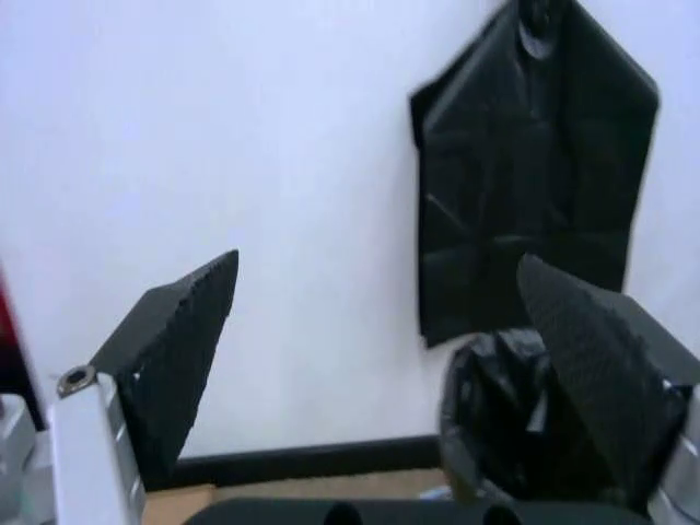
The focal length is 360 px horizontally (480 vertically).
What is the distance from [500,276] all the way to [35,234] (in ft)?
2.19

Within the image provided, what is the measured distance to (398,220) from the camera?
1.700 ft

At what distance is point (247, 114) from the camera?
0.47 meters

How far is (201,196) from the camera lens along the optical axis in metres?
0.49

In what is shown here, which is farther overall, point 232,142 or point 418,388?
point 418,388

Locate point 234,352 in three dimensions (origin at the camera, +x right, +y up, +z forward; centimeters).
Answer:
(-17.9, -10.3, 56.1)

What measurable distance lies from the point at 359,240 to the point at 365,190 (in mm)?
55

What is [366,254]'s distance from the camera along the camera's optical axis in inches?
20.84

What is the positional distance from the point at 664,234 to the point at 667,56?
0.651 feet

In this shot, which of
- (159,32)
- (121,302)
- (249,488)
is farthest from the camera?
(249,488)

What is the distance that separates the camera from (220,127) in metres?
0.47

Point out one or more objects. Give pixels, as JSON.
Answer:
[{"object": "crinkled garbage bag", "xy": [494, 430]}]

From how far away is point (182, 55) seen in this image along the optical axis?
44.5 centimetres

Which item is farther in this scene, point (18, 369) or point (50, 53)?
point (18, 369)

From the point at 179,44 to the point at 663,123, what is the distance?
0.66 metres

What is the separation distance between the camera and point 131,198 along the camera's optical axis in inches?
19.26

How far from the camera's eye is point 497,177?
1.544 feet

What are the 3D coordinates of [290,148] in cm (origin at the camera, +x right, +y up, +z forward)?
(-7.8, 12.0, 48.3)
